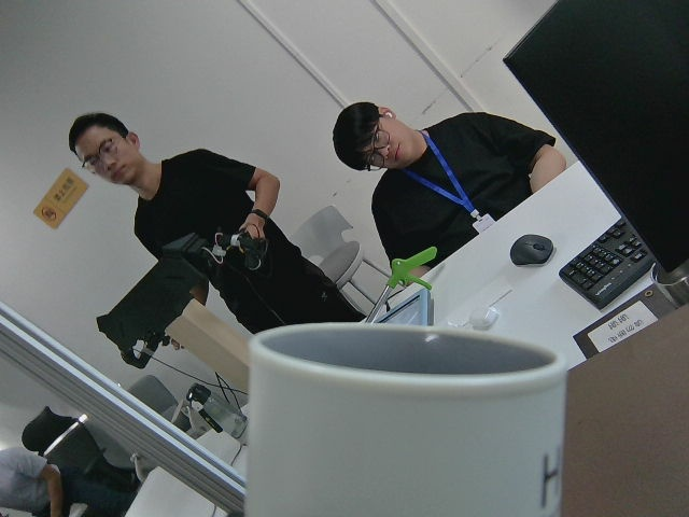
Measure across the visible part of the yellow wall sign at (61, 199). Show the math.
Physical span: about 15.7 cm
Edge pixels: (49, 190), (72, 208)
Apparent span = sqrt((72 - 49)^2 + (208 - 190)^2) = 29 px
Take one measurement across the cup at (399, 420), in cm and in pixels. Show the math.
Physical span: about 7.5 cm
Edge pixels: (250, 420), (563, 420)
Apparent span = 563 - 250 = 313 px
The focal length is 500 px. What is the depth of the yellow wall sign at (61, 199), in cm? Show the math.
Distance from the camera = focal length * physical span / apparent span = 500 * 15.7 / 29 = 270.7 cm
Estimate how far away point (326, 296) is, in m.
1.843
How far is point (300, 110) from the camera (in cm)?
243.9
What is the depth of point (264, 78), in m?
2.384
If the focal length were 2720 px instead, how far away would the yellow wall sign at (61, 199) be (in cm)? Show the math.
Distance from the camera = focal length * physical span / apparent span = 2720 * 15.7 / 29 = 1472.6 cm
